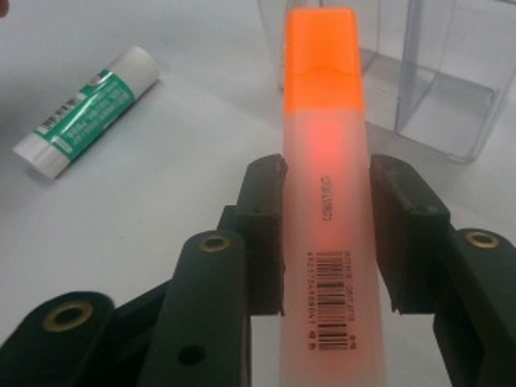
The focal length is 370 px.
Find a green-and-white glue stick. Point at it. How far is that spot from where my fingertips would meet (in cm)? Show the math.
Where the fingertips would meet: pixel (329, 209), depth ≈ 11.2 cm
Green-and-white glue stick: pixel (88, 111), depth ≈ 21.6 cm
Forward = object depth - fingertip depth = 21.6 - 11.2 = 10.4 cm
Right of the fingertips ≈ -13.5 cm
Down from the fingertips ≈ -5.2 cm
Distance = √(forward² + right² + down²) = √(10.4² + (-13.5)² + (-5.2)²) = 17.8 cm
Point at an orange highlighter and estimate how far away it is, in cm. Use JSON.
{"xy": [325, 189], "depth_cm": 8.9}
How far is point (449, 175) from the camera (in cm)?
18.4
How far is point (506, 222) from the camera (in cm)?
16.7
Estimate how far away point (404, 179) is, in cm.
8.6
